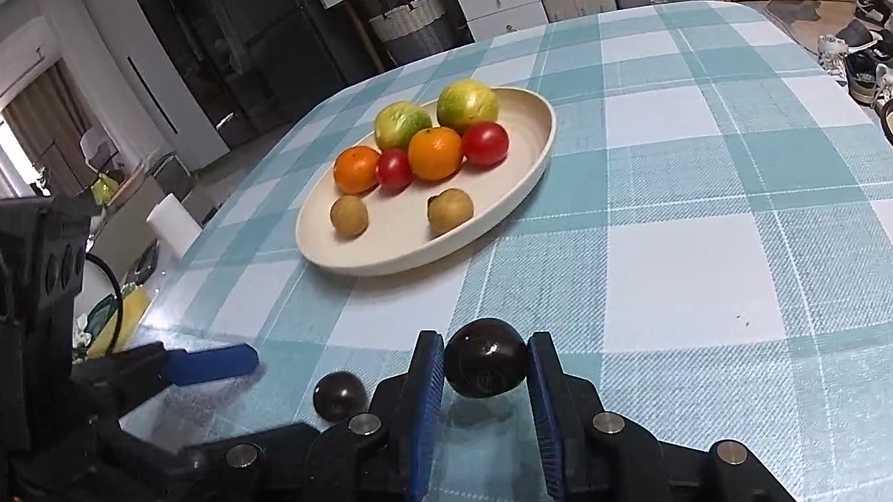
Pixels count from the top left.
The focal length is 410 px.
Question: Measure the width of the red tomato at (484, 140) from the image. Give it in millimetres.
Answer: approx. 28 mm

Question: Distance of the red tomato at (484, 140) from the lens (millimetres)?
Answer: approx. 242 mm

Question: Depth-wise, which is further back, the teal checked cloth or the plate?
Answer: the plate

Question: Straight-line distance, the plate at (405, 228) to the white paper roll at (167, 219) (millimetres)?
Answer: approx. 559 mm

